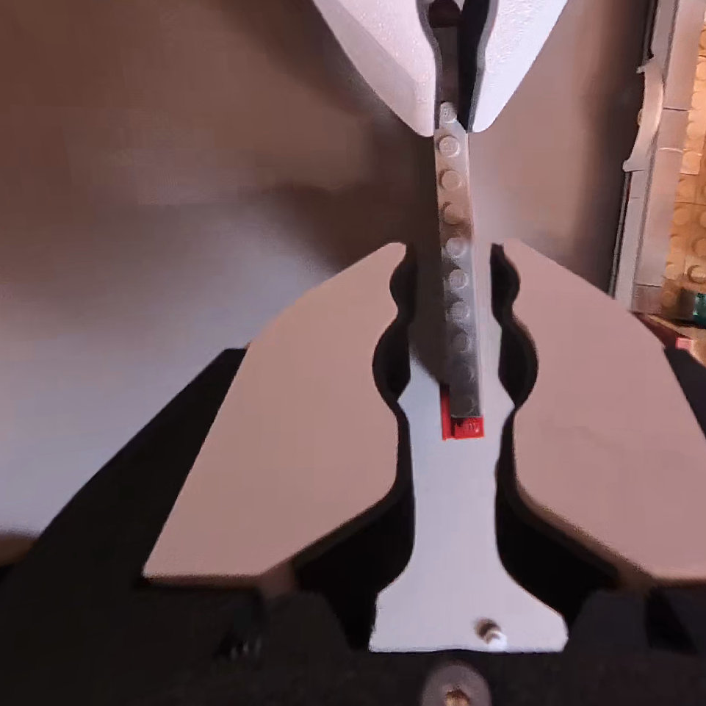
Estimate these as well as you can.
<question>Is point (449, 431) nearer to the camera than point (4, 242), or the other way round?</question>
<answer>point (449, 431)</answer>
<question>Tell me: point (366, 264) or point (58, 184), which is nearer the camera?</question>
<answer>point (366, 264)</answer>
<question>Between point (484, 89) and point (616, 258), what's closest to the camera?</question>
<answer>point (484, 89)</answer>
<question>If I'm looking through this camera, how far away is point (92, 12)? Give it in centimeters. Digits only.</question>
<answer>17.9</answer>
<question>How much distance lies between point (484, 89) and point (616, 258), point to point? Give it in centimeters. Digits only.</question>
<answer>7.8</answer>
<question>What's the 3D distance point (4, 242) to point (449, 431)? Give it in centimeters. Digits only.</question>
<answer>14.7</answer>
